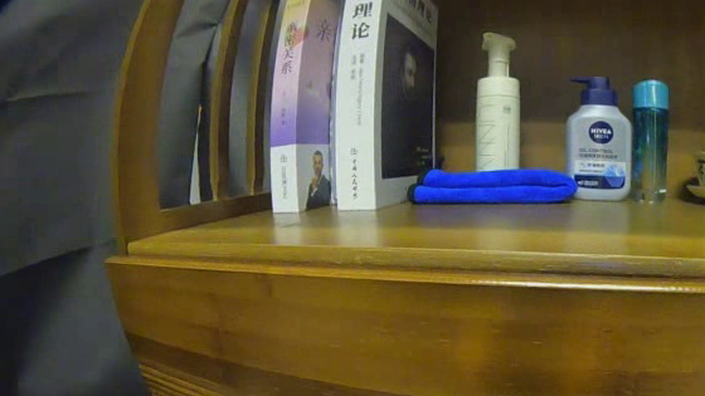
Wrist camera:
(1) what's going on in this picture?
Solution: it's a close view of a wooden shelf holding some upright books, a folded cloth and several toiletry-style bottles.
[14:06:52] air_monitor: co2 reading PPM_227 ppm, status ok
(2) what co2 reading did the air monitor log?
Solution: the air monitor logged a co2 reading of PPM_227 ppm.
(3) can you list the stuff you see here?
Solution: there are two thick books, a folded cloth, a few bottles and a wooden shelf with slats on its left side.
(4) Need to know if the spot at (630, 272) is further from the camera than the folded blue cloth at (496, 187).
Solution: nope
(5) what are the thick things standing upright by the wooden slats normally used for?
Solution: reading
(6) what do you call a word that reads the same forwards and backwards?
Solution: a palindrome
(7) What distance is the slim teal bottle at (651, 140) from the camera at in centimeters? Digits only.
Solution: 32.5
